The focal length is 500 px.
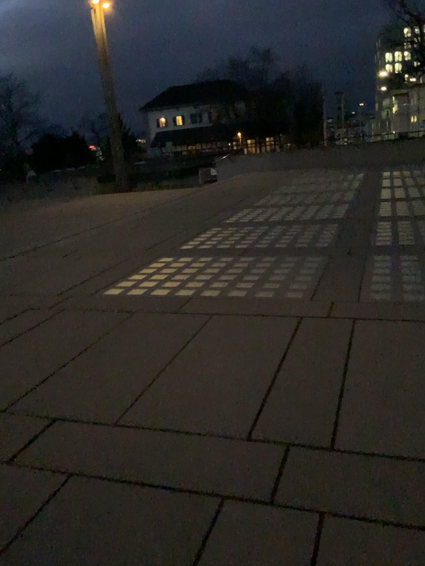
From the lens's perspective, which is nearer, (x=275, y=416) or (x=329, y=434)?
(x=329, y=434)

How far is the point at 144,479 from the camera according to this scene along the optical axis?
2.23m

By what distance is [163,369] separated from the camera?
10.8 ft

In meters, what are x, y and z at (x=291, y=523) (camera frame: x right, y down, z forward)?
(0.30, 0.90, 1.88)

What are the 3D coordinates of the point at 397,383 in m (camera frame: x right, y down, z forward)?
(1.03, 0.56, 2.79)

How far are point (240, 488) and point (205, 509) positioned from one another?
180mm

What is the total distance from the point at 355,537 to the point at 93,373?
203cm

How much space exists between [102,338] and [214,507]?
213 cm

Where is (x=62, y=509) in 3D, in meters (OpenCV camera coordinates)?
(-0.63, 0.95, 2.10)

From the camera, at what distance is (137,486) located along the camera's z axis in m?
2.20

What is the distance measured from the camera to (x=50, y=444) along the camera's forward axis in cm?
257

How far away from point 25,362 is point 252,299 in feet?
6.50

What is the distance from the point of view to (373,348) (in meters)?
3.25

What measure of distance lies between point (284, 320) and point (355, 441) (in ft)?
5.49

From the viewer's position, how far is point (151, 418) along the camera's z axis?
271cm

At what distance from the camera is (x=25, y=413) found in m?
2.91

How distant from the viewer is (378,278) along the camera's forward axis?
4687mm

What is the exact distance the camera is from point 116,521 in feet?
6.57

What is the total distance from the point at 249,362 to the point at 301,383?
459mm
